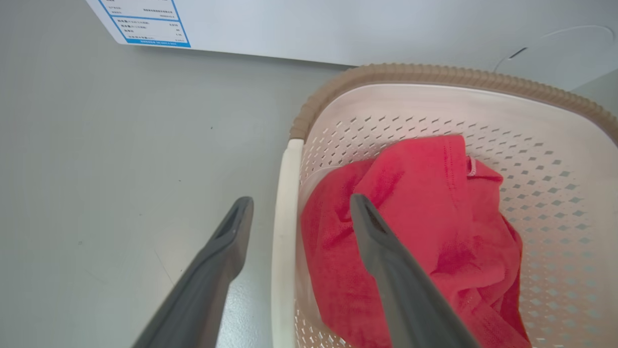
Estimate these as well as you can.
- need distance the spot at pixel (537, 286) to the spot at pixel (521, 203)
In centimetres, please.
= 8.3
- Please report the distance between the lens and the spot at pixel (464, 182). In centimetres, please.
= 22.7
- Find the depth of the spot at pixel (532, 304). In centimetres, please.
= 22.8
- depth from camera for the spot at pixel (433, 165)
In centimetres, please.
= 23.1
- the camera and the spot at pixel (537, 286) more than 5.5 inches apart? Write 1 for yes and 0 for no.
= 1
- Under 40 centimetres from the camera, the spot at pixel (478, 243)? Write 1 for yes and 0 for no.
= 1
